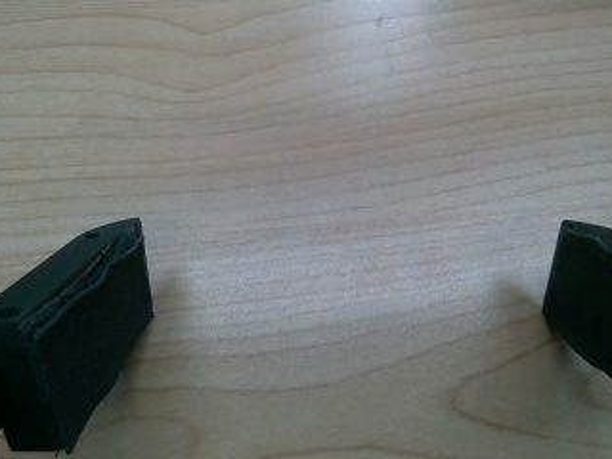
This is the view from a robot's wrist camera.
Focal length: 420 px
the point at (450, 387) camera distance (centimetres): 9
estimated depth of the point at (291, 226) (centimetres): 11
the point at (138, 211) vs the point at (167, 415) depth delta (centimetres): 2
